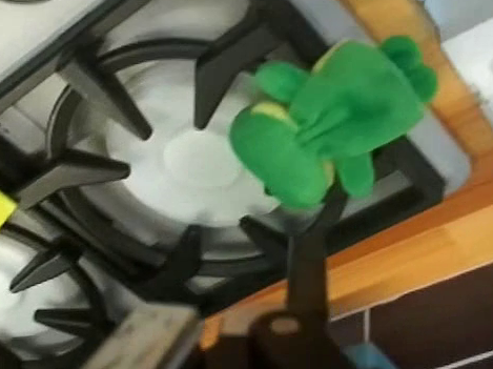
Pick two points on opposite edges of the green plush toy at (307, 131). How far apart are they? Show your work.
True span ≈ 6.9 cm
Edge pixels: (233, 152), (432, 98)
Span in the image = √((432 − 233)² + (152 − 98)²) = 206 px
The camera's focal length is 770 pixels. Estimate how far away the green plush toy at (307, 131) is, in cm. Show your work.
Distance = focal length × true span ÷ span in the image = 770 × 6.9 ÷ 206 = 25.8 cm
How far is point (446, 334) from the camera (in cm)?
34.9
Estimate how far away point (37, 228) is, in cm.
32.1
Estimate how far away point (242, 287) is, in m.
0.333
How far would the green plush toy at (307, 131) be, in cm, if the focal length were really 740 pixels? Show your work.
Distance = focal length × true span ÷ span in the image = 740 × 6.9 ÷ 206 = 24.8 cm
